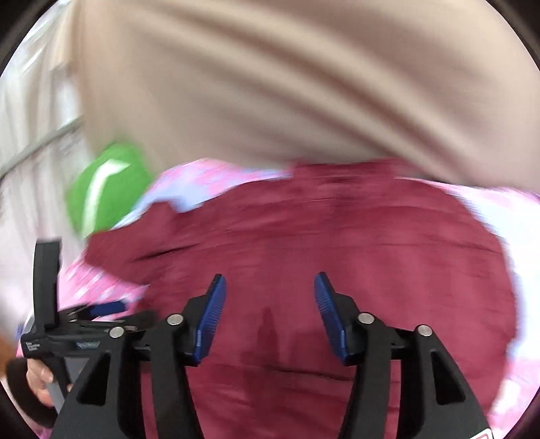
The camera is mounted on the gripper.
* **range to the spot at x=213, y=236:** 302 mm
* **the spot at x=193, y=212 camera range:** 367 mm
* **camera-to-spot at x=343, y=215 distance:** 245 mm
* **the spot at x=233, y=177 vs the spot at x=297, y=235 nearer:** The spot at x=297, y=235
